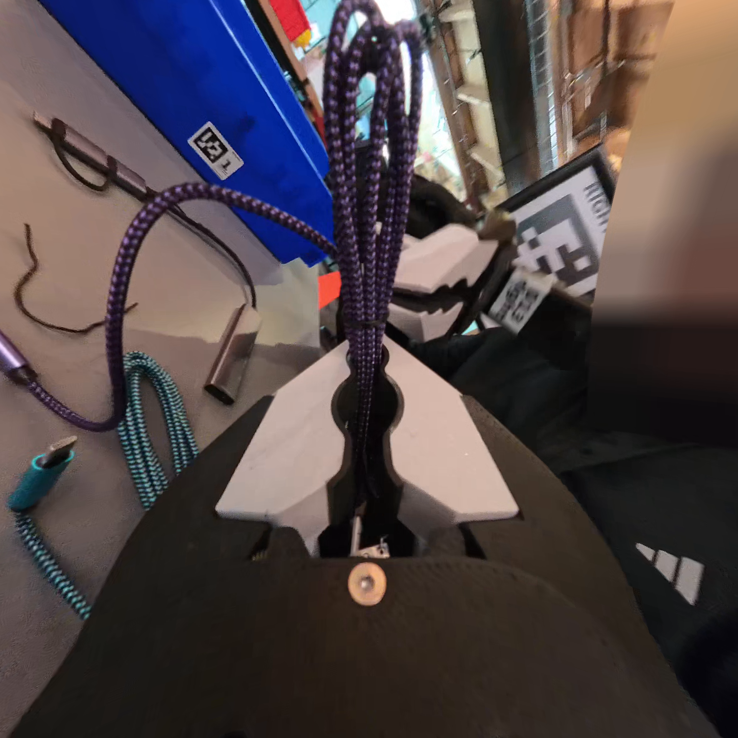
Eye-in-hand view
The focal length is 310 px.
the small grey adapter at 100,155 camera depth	19.4 cm.
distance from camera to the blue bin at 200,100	26.3 cm.
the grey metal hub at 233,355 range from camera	23.0 cm.
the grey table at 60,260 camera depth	15.4 cm.
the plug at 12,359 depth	11.6 cm.
